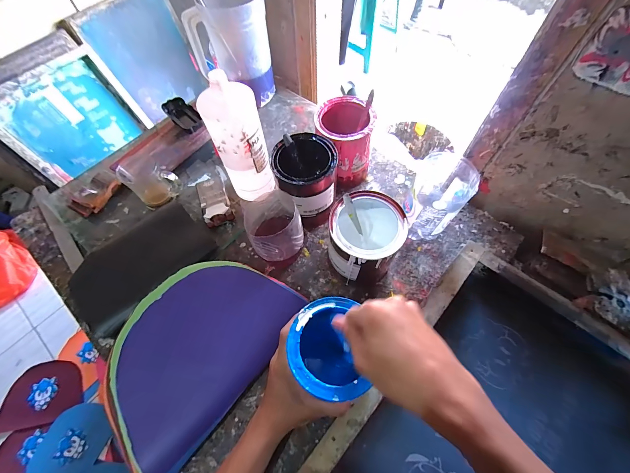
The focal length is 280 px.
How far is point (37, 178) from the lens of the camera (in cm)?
110.5

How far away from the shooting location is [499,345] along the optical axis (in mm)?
437

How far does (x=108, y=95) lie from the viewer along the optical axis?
1.173m

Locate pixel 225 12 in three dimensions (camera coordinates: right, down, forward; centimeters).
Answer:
(-17.0, -42.5, 52.9)

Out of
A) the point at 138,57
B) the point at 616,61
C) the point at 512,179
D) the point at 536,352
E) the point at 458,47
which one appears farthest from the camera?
the point at 458,47

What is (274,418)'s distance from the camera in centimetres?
35.4

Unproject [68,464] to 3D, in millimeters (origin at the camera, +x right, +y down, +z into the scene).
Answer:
(-799, 740, 905)

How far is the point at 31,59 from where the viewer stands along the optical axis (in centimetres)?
103.0

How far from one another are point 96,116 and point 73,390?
1092 millimetres

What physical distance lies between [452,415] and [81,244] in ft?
2.165

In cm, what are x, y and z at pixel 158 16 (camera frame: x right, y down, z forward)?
(-73.1, -102.8, 130.6)

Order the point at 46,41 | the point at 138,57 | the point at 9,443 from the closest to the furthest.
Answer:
the point at 9,443 < the point at 46,41 < the point at 138,57

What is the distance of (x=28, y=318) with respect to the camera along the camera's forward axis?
113.4 centimetres

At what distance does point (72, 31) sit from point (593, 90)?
5.262 ft

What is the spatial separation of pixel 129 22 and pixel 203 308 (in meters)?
1.453

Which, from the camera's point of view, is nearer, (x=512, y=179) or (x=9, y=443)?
(x=512, y=179)

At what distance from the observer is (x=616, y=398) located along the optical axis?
1.268ft

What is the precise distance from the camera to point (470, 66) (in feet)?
5.956

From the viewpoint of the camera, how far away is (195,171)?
610 millimetres

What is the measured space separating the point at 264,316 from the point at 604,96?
572 millimetres

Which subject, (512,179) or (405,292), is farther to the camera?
(512,179)

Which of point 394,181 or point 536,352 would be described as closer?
point 536,352

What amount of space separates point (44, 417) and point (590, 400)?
5.007 ft
